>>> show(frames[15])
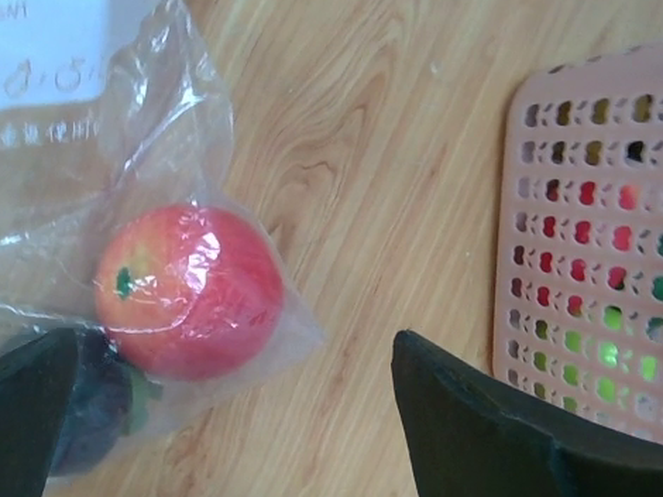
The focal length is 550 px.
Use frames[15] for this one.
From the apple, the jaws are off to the right as seen in the photo.
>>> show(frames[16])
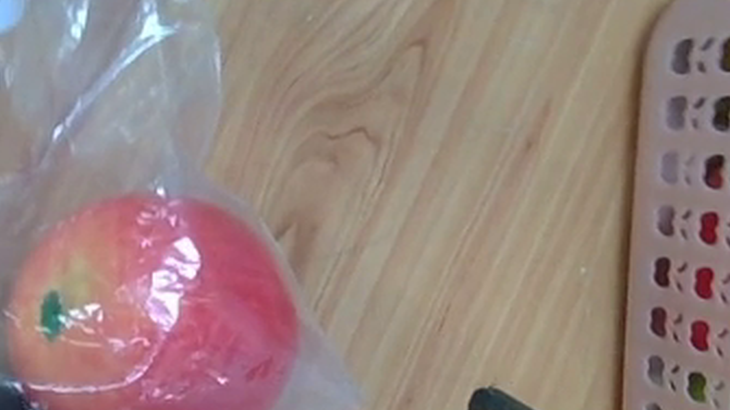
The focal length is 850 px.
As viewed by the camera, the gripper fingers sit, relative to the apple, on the right.
